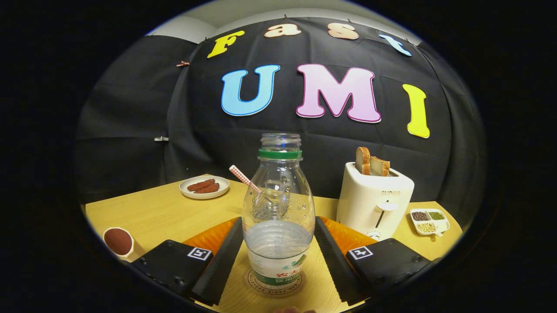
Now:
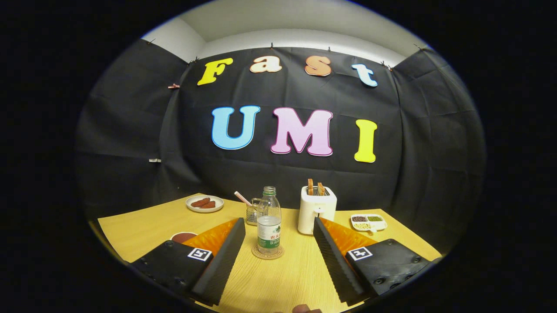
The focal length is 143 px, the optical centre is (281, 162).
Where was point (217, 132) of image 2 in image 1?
[227, 97]
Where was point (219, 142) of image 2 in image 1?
[230, 108]
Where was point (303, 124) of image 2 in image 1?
[339, 81]
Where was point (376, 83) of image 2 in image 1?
[409, 53]
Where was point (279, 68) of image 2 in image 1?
[298, 31]
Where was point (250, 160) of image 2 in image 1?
[269, 127]
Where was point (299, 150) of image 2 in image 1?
[336, 113]
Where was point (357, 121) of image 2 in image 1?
[404, 86]
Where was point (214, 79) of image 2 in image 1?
[225, 49]
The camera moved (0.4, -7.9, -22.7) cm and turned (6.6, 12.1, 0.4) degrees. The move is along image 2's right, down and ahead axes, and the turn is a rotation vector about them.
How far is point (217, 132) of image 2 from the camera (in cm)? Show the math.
Same point in image 1: (227, 97)
Lens distortion: too large to triangulate
Depth ≈ 82.0 cm
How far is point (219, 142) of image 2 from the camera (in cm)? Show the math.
Same point in image 1: (230, 108)
Lens distortion: too large to triangulate
Depth ≈ 82.0 cm
